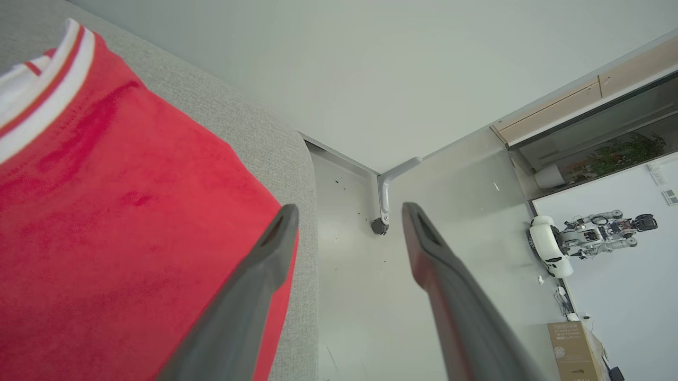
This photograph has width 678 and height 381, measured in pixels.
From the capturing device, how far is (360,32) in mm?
533

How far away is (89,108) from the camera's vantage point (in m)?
0.136

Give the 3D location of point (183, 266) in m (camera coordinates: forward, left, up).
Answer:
(0.150, 0.091, -0.045)

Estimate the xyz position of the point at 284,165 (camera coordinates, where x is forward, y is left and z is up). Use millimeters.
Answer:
(326, 67, 31)

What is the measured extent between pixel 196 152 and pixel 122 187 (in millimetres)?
50

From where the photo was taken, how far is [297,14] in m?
0.445

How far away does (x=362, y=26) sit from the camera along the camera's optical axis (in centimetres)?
52.4

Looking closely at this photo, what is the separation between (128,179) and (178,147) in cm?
3.7

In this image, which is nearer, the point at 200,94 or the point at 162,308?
the point at 162,308

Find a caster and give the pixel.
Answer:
[378, 225]

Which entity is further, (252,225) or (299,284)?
(299,284)

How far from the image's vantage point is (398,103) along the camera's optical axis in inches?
28.35

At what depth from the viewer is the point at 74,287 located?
11.2cm

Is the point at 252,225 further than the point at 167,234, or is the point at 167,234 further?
the point at 252,225

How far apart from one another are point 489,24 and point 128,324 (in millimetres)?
728

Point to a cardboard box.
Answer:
(574, 350)

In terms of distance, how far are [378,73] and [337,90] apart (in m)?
0.109

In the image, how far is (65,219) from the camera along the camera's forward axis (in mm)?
116

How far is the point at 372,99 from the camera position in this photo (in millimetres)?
699

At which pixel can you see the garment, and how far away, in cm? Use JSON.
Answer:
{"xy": [106, 212], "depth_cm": 13.1}
